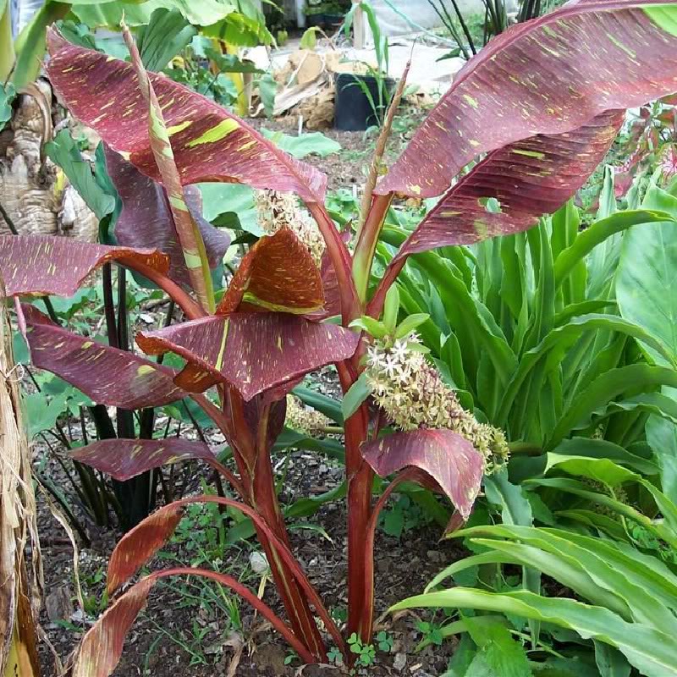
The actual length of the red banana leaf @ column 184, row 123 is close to 0.4 m.
